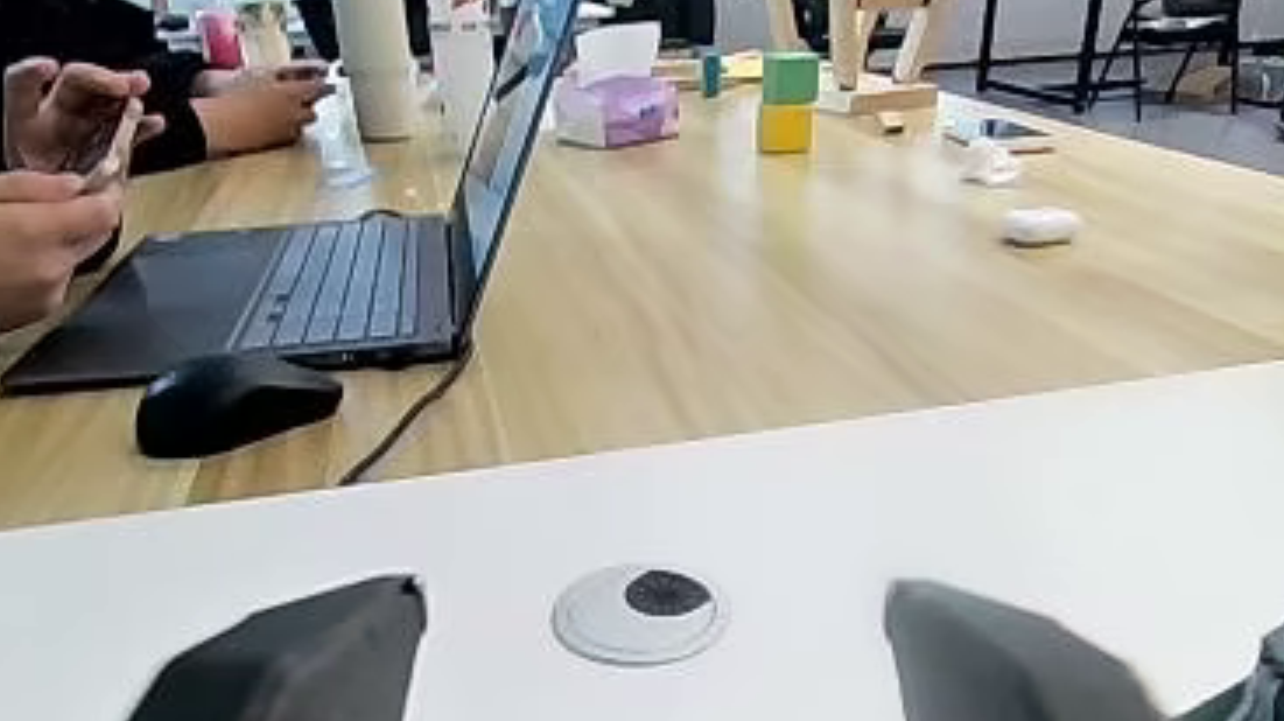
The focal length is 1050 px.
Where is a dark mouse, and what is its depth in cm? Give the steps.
Position in the image: (211, 407)
Edge pixels: (137, 429), (310, 372)
Size in the image = √((310 − 137)² + (429 − 372)²) = 182 px
Actual size ≈ 7.7 cm
Depth = focal length × actual size ÷ size in the image = 1050 × 7.7 ÷ 182 = 44.4 cm
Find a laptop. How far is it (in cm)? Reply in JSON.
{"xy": [372, 288], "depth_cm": 63.2}
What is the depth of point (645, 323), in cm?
58.2
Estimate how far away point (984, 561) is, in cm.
35.3
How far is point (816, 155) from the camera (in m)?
0.93
